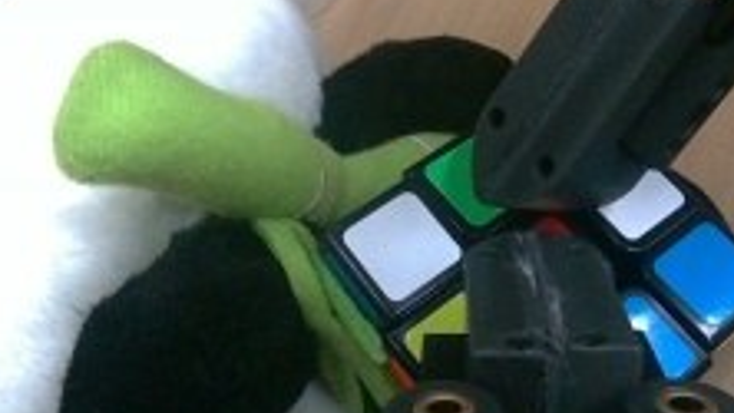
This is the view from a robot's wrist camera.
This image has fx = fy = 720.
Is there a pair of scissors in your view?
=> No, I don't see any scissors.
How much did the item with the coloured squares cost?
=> I can't tell its price from the photo.
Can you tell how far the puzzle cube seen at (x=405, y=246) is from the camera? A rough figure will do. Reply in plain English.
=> From the lens, the puzzle cube seen at (x=405, y=246) is about 0.11m away.
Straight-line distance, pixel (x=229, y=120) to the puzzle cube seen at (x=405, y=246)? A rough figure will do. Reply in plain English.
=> The straight-line distance between pixel (x=229, y=120) and the puzzle cube seen at (x=405, y=246) is 0.03m.
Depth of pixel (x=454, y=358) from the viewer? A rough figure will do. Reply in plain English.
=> The photo places pixel (x=454, y=358) at a depth of 0.09m.
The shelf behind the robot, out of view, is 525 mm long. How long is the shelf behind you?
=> The shelf behind me is 525 mm long.
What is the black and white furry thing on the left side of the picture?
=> A plush toy.
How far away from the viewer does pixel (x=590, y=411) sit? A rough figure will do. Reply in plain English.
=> The distance from the camera to pixel (x=590, y=411) is 0.07m.
